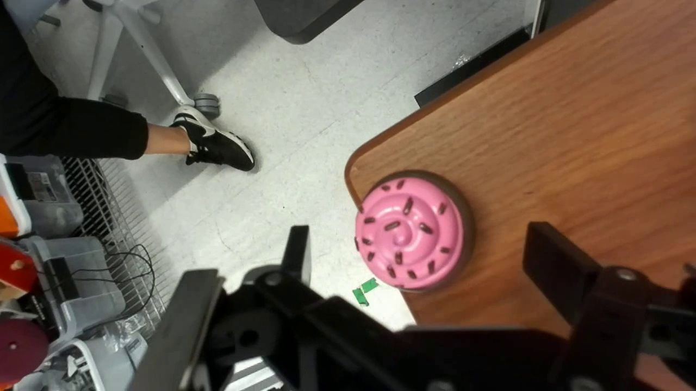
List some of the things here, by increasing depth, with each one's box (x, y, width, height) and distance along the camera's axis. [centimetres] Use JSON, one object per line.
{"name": "clear plastic bin", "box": [14, 333, 133, 58], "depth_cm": 99.0}
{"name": "black sneaker", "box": [172, 106, 83, 65], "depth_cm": 99.5}
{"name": "white office chair", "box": [83, 0, 137, 119], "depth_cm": 102.5}
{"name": "clear plastic bin", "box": [20, 236, 106, 117], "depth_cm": 103.1}
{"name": "clear plastic bin", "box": [2, 156, 82, 82], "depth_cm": 115.0}
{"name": "white wire rack", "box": [63, 158, 110, 181], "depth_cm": 124.5}

